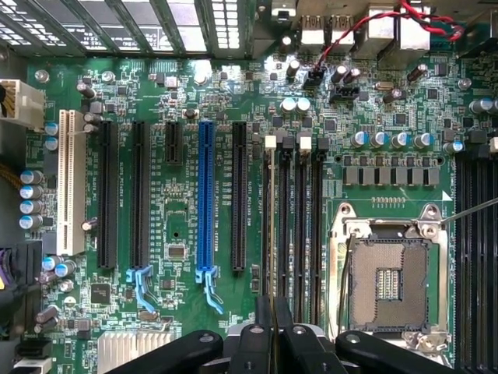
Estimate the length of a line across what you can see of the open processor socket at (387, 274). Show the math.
True size ≈ 5.8 cm
Endpoints: (386, 331), (388, 239)
Size in the image = √((388 − 386)² + (331 − 239)²) = 92 px
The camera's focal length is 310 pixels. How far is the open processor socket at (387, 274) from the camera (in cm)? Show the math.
Distance = focal length × true size / size in the image = 310 × 5.8 / 92 = 19.5 cm
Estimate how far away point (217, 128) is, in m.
0.196
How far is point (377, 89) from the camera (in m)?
0.198
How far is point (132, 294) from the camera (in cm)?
19.3
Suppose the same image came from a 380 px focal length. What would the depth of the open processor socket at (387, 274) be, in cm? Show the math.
Distance = focal length × true size / size in the image = 380 × 5.8 / 92 = 24.0 cm
